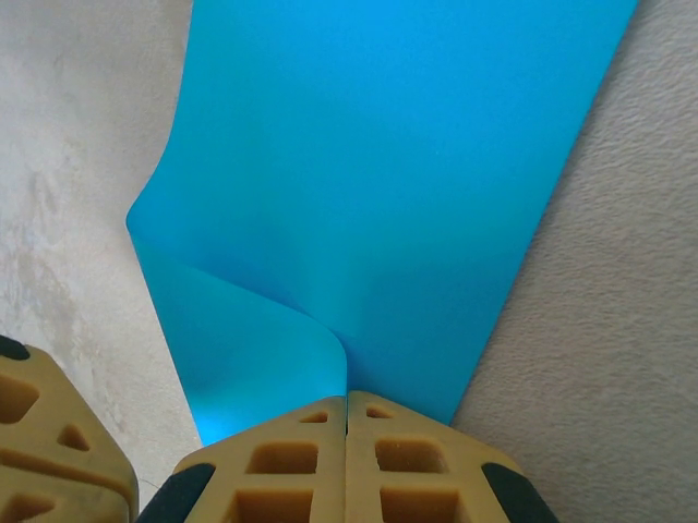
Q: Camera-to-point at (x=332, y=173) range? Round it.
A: 0.09 m
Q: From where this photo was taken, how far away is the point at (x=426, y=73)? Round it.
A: 0.07 m
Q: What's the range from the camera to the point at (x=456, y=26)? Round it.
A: 0.07 m
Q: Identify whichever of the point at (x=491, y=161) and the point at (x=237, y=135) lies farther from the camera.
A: the point at (x=237, y=135)
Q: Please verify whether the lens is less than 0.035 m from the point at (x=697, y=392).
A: no
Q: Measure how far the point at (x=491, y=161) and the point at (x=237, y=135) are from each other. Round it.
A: 0.06 m
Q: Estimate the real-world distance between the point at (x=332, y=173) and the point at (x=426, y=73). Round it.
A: 0.03 m
